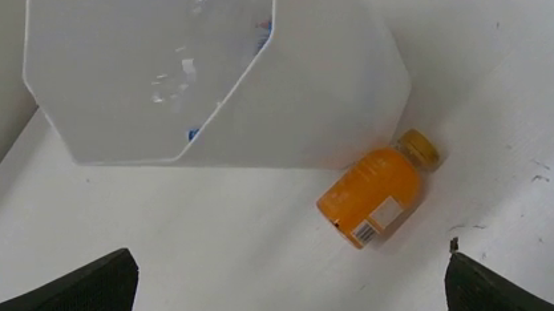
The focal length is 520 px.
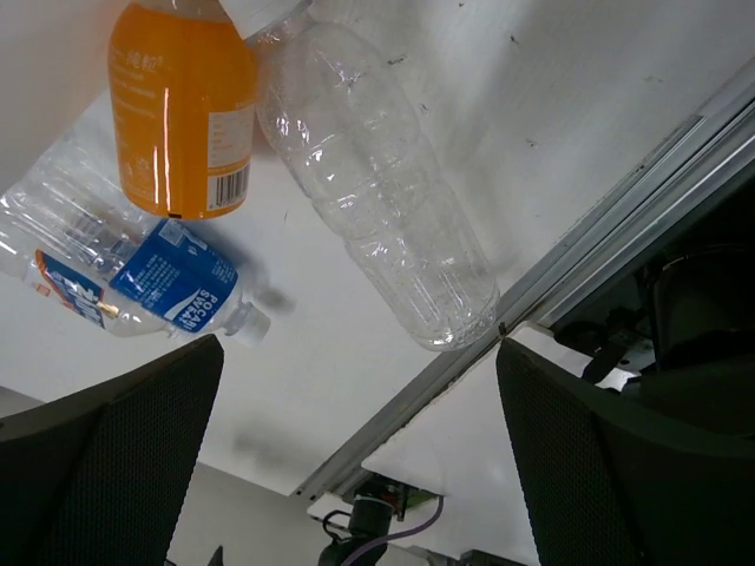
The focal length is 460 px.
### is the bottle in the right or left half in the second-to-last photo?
right

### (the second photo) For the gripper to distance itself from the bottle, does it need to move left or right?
right

